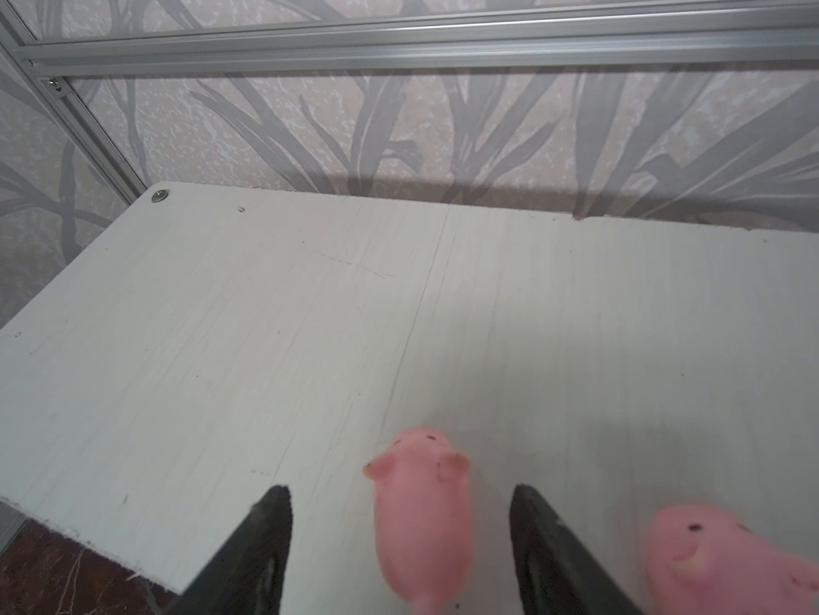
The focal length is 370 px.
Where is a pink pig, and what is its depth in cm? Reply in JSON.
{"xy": [421, 522], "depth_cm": 10.4}
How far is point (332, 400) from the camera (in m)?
0.156
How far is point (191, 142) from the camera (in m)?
0.523
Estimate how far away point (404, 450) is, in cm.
11.6
